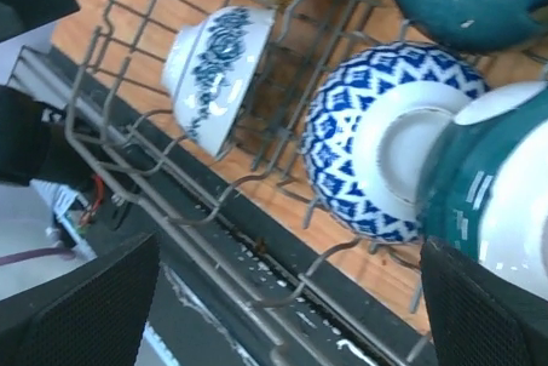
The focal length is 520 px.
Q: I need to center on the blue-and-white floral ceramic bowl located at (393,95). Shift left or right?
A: Right, that's it.
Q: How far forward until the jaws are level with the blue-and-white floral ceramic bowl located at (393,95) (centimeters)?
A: 11.2 cm ahead.
